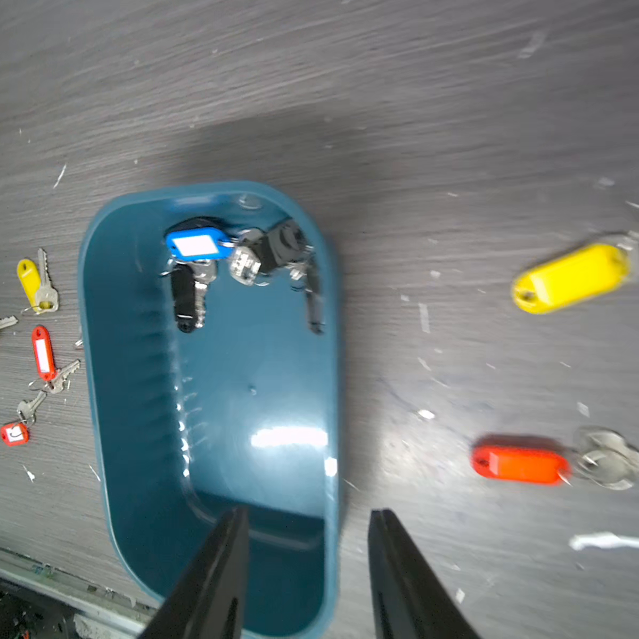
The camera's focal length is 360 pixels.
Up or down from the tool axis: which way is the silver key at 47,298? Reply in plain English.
In the gripper's own frame, the vertical direction toward the silver key at 47,298 is down.
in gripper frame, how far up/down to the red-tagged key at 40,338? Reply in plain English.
The gripper's vertical error to the red-tagged key at 40,338, expressed in its own frame, is 8.1cm down.
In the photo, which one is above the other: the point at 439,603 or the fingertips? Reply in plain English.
In the photo, the fingertips are above the point at 439,603.
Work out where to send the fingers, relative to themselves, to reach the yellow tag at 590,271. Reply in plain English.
13.1cm right, 3.0cm up and 10.5cm forward to reach the yellow tag at 590,271.
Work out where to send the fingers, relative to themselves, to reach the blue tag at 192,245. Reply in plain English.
8.4cm left, 2.5cm up and 16.6cm forward to reach the blue tag at 192,245.
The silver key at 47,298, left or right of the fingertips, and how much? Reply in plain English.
Something like 25.4cm left.
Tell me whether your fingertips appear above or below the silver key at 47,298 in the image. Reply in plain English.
The fingertips appear below the silver key at 47,298 in the image.
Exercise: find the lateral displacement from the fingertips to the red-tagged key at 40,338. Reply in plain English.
About 27.2cm left, I think.
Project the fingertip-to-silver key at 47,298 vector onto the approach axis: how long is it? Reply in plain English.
24.0cm forward.
